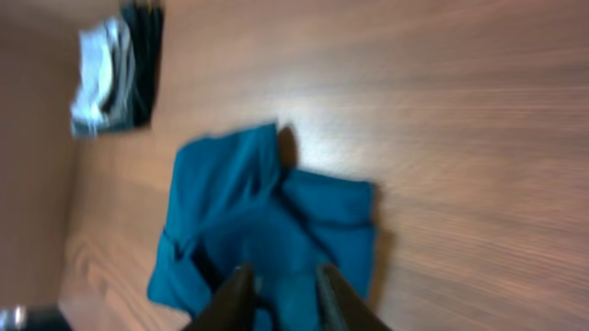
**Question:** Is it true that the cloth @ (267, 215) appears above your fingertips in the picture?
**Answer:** yes

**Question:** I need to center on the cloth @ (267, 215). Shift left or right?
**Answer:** left

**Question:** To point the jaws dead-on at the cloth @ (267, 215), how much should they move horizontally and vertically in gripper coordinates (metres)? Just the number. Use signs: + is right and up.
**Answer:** [-0.027, -0.106]

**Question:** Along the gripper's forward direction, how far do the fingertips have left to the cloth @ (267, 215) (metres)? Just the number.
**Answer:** 0.188

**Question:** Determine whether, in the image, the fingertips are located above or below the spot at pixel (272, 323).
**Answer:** above

